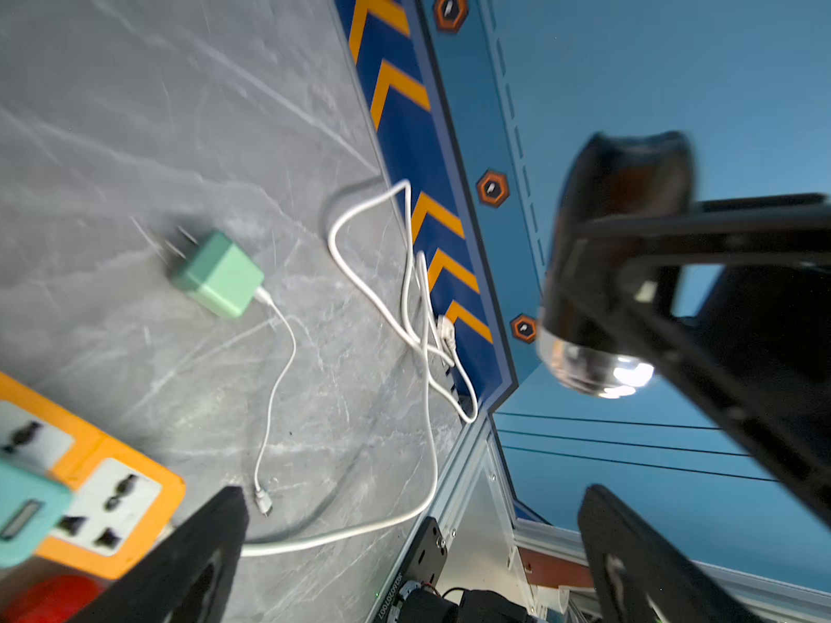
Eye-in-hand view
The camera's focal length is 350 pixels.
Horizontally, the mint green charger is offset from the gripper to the left.
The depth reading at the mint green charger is 24 cm.
